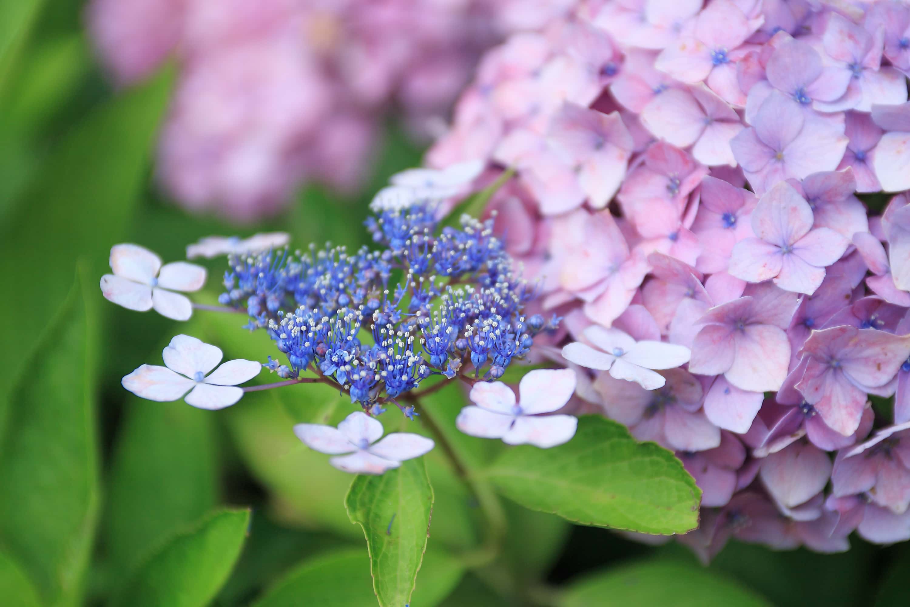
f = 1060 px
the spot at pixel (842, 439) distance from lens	20.1cm
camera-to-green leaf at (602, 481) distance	20.9cm
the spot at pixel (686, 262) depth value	20.8cm
